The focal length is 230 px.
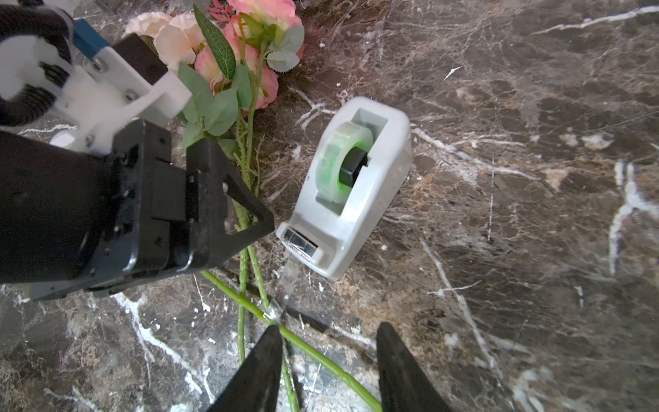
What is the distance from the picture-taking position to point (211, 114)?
0.664 ft

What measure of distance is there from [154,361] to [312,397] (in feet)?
0.479

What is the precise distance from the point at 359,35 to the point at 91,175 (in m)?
0.248

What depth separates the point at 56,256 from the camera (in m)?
0.089

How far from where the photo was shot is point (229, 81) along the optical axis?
0.673 feet

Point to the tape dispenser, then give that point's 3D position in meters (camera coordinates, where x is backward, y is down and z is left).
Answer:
(356, 185), at (-0.150, -0.012, -0.019)

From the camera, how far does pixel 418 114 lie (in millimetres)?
198

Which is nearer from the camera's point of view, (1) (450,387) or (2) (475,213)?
(1) (450,387)

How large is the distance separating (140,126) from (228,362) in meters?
0.169

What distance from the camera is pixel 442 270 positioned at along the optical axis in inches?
6.33

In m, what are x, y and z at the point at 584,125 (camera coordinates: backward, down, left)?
(-0.162, -0.052, -0.181)

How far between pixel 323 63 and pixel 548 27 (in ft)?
0.638

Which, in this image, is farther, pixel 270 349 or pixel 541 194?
pixel 541 194

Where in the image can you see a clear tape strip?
[290, 275]

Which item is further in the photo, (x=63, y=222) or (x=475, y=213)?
(x=475, y=213)

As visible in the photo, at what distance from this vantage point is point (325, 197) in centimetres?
15.6

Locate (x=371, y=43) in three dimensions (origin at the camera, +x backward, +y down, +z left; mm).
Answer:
(-234, -153, -44)

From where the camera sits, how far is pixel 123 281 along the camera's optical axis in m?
0.103

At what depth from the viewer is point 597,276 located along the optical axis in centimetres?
13.8

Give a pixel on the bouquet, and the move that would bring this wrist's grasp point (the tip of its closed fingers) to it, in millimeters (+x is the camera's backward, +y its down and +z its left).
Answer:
[228,53], offset (-101, -171, 86)

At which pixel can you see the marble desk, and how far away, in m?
(535, 178), 0.161 m
